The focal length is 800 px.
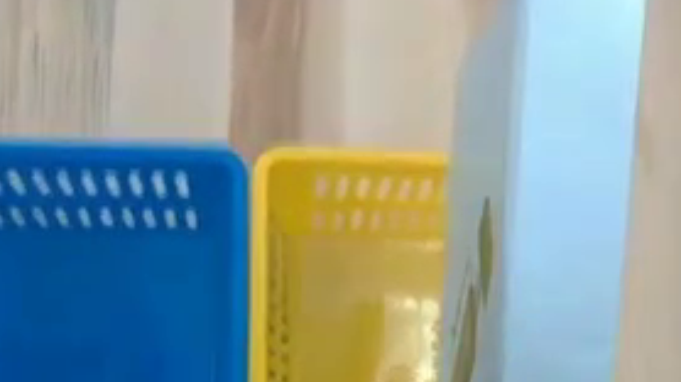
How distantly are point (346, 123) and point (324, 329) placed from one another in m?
0.082

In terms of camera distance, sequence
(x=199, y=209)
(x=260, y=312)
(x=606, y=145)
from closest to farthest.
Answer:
1. (x=606, y=145)
2. (x=260, y=312)
3. (x=199, y=209)

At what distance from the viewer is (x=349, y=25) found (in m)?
0.335

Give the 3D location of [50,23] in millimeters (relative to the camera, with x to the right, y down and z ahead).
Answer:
(-106, -61, 327)

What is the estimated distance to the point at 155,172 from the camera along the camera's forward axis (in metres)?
0.262

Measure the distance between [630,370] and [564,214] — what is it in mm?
238

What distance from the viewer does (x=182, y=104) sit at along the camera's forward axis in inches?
12.62

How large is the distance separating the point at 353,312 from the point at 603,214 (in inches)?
8.43

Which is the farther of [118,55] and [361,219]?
[118,55]

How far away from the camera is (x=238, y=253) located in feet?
0.804

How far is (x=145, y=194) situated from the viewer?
0.274m

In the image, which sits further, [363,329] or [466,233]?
[363,329]

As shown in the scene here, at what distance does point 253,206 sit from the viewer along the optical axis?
9.84 inches

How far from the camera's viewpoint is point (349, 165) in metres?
0.258

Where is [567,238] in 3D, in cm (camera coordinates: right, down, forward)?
(2.6, 0.5, 8.9)

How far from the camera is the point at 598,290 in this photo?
8.8cm

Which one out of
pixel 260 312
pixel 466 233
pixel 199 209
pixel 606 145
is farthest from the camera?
pixel 199 209

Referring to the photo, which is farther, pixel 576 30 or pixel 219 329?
pixel 219 329

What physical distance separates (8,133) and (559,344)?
26.9cm

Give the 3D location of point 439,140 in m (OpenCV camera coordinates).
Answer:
(0.041, -0.020, 0.323)

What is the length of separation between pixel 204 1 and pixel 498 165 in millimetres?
256

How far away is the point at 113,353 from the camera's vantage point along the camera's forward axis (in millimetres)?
289

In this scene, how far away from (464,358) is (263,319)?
0.126m
